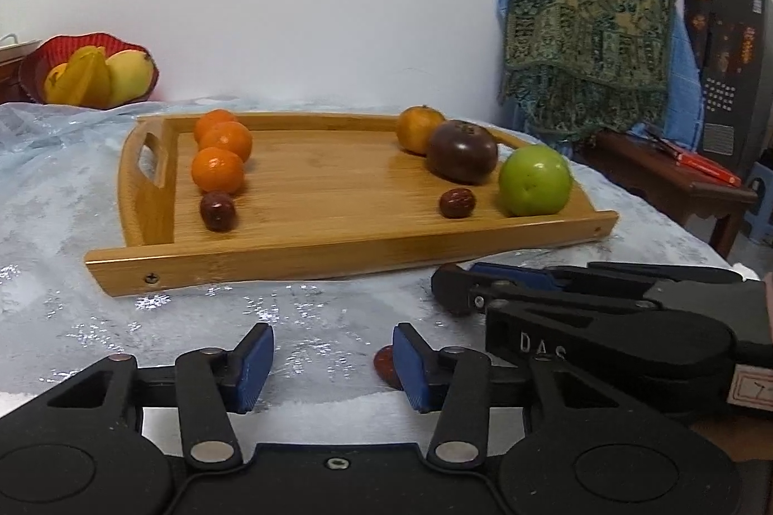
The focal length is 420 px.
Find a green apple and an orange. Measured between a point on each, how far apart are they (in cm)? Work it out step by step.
Green apple: at (535, 177), depth ~ 27.1 cm
Orange: at (216, 169), depth ~ 26.5 cm
Difference across the image ~ 22.0 cm
Depth difference = 27.1 - 26.5 = 0.6 cm
Straight-line distance = sqrt(difference across the image**2 + depth difference**2) = sqrt(22.0**2 + 0.6**2) = 22.0 cm
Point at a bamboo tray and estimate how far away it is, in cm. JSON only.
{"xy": [331, 200], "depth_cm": 29.4}
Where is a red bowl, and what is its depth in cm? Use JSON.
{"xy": [58, 48], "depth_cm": 49.6}
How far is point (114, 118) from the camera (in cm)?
41.2
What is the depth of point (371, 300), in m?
0.217
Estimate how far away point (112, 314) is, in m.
0.179
